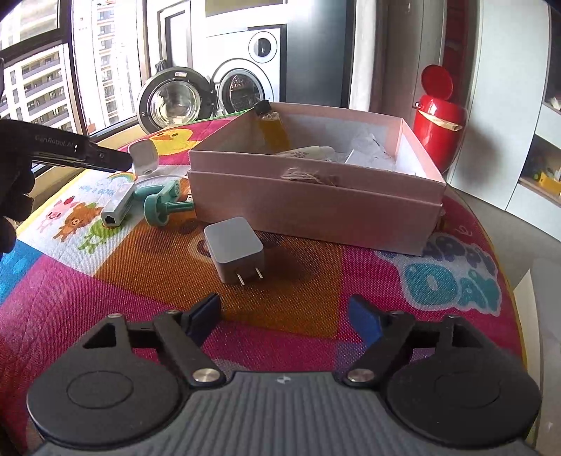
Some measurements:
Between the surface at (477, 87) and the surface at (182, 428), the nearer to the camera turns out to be the surface at (182, 428).
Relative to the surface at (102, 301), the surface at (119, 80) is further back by 1458 mm.
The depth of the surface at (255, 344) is 144 mm.
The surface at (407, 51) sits 963 mm from the camera.
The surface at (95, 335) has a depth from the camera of 66 mm.
